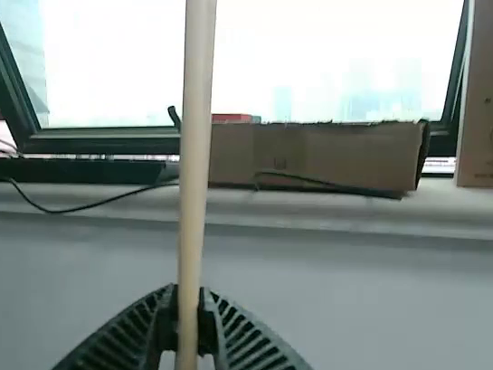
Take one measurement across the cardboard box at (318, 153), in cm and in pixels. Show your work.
Actual size ≈ 4.2 cm
Opposite edges: (318, 124), (319, 179)
Size in the image = √((319 - 318)² + (179 - 124)²) = 55 px
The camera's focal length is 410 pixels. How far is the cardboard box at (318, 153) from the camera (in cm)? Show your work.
Depth = focal length × actual size / size in the image = 410 × 4.2 / 55 = 31.3 cm
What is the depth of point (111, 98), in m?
0.819
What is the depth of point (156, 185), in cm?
36.5
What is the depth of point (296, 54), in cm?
68.6
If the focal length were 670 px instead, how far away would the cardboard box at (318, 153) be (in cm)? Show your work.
Depth = focal length × actual size / size in the image = 670 × 4.2 / 55 = 51.2 cm
